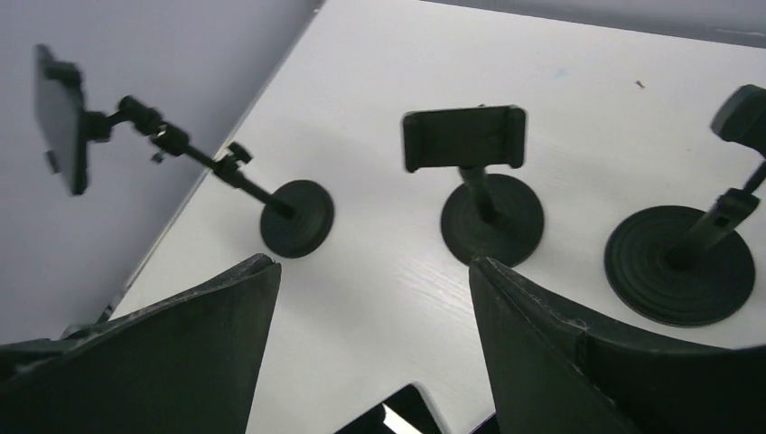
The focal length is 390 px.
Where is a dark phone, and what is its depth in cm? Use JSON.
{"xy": [60, 99], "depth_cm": 28.2}
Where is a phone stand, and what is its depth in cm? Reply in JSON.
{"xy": [466, 139], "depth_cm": 23.7}
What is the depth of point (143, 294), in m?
0.601
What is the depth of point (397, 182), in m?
0.503
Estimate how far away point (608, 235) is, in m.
0.390
